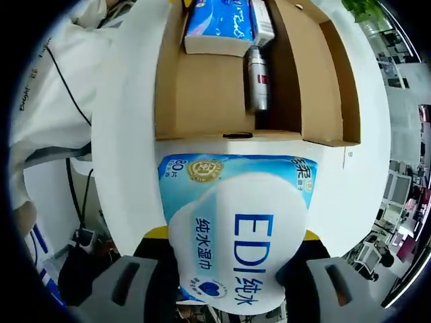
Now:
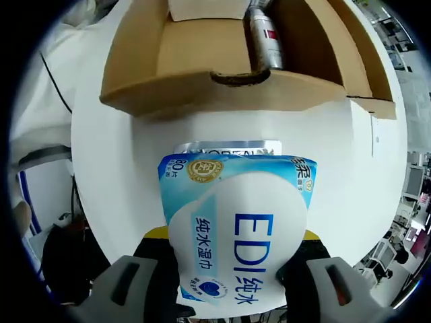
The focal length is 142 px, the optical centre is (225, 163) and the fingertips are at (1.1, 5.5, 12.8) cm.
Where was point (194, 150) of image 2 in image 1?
[195, 151]
